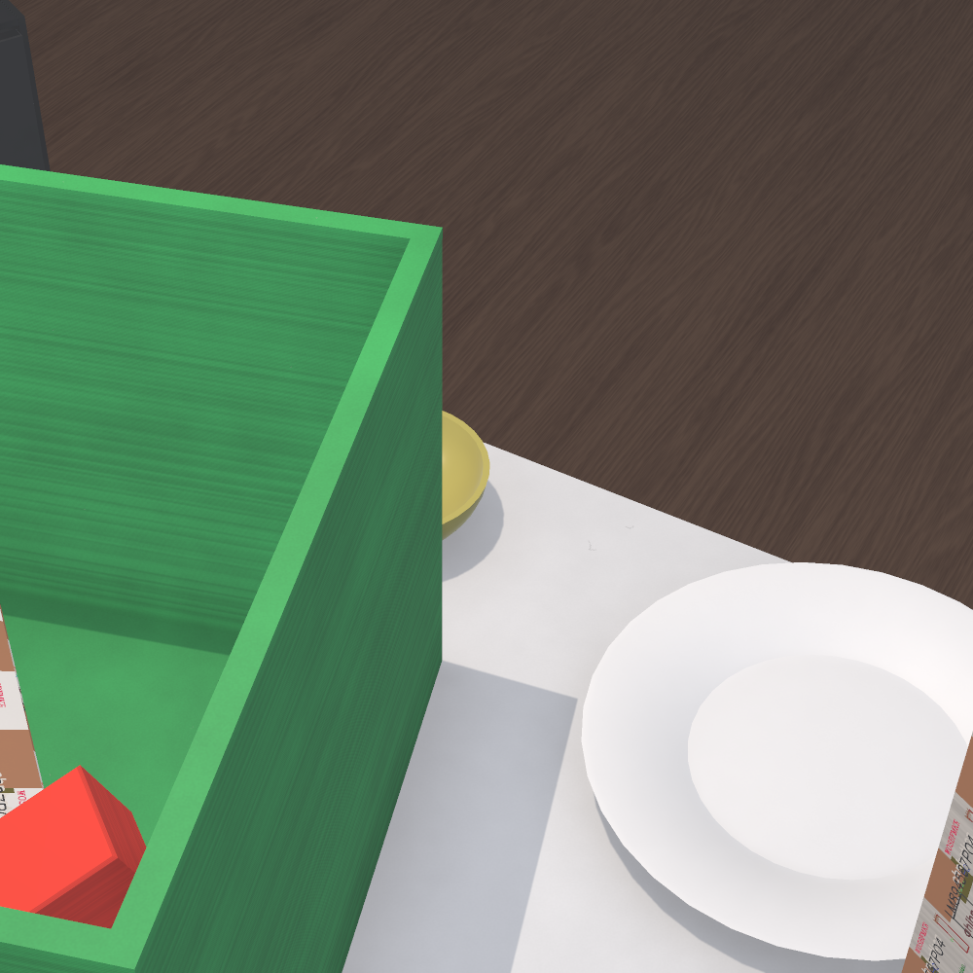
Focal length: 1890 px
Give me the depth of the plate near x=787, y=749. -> Roughly 75.7 centimetres from the viewpoint.
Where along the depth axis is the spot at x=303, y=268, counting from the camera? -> Close to 65.9 centimetres.
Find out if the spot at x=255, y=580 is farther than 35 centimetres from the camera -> Yes
